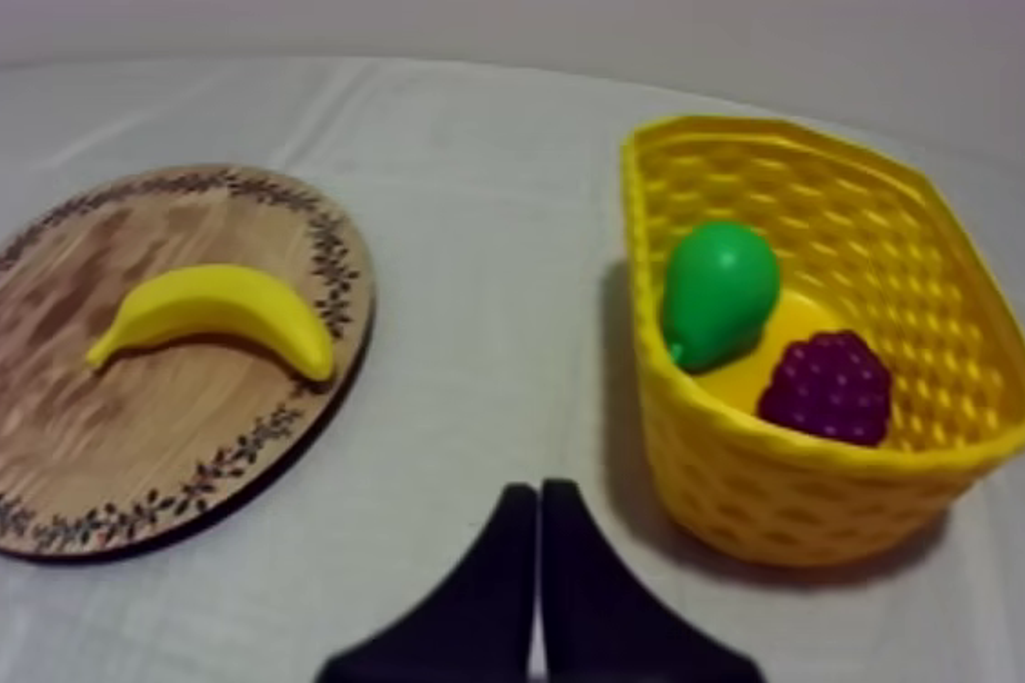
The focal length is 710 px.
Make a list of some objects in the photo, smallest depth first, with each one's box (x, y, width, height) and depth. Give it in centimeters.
purple toy grapes: [758, 331, 134, 116], 30.8 cm
yellow toy banana: [85, 263, 249, 118], 31.7 cm
green toy pear: [662, 222, 118, 152], 34.4 cm

